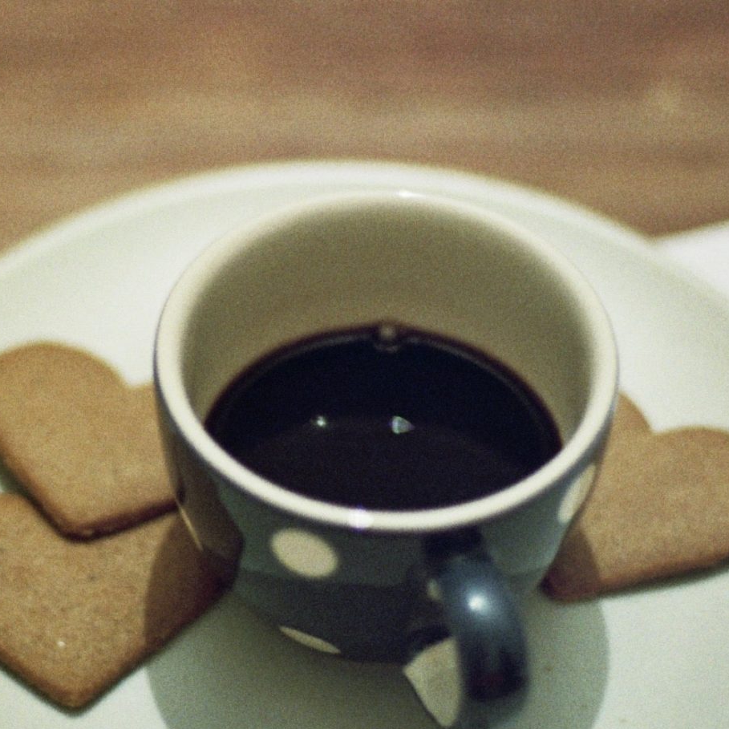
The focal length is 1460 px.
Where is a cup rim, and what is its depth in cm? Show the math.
Location: (362, 516)
Endpoints: (153, 348), (613, 393)
Size in the image = √((613 − 153)² + (393 − 348)²) = 462 px
True size ≈ 6.7 cm
Distance from the camera = focal length × true size / size in the image = 1460 × 6.7 / 462 = 21.2 cm
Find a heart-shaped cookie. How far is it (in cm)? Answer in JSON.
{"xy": [58, 590], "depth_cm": 24.0}
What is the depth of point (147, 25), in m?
0.368
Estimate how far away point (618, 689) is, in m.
0.235
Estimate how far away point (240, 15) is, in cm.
36.9
